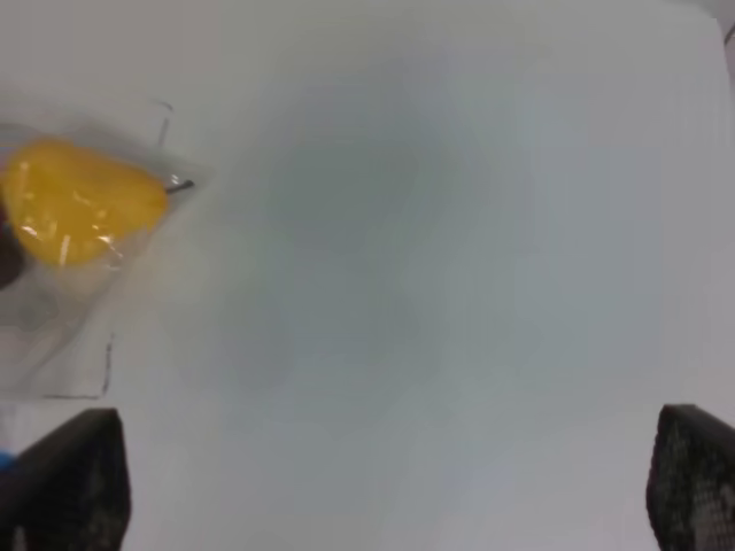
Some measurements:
Is the yellow toy at [75, 212] at less than 30 centimetres from the camera?
Answer:
No.
From the camera's point of view, is the surface at [571, 274] or the surface at [569, 491] farther away?
Answer:
The surface at [571, 274].
Ranking the surface at [713, 396] and the surface at [706, 118] by distance from the camera, which comes out farther?
Answer:
The surface at [706, 118].
Camera distance of the surface at [657, 200]?
Answer:
50.4 centimetres.
So how far is the yellow toy at [75, 212] from the surface at [706, 118]?
Answer:
45.8 centimetres.
Tell me the distance from the viewpoint to the surface at [540, 216].
Answer:
49.2 centimetres.
quick q: the surface at [403, 245] under 20 centimetres from the cam?
Answer:
No.
